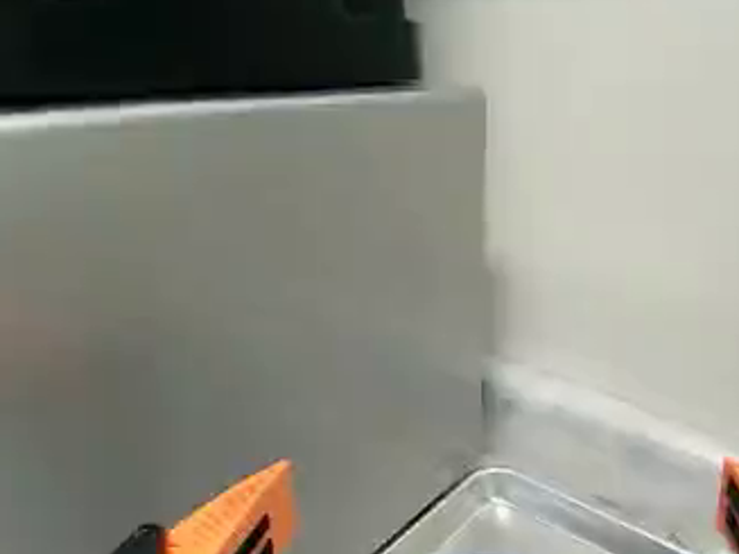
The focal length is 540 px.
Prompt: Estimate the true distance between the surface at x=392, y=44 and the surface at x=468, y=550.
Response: About 35.6 cm, straight-line.

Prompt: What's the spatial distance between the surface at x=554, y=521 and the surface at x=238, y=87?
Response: 36.7 cm or so.

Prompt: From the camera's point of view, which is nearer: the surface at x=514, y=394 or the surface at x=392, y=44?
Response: The nearer one is the surface at x=392, y=44.

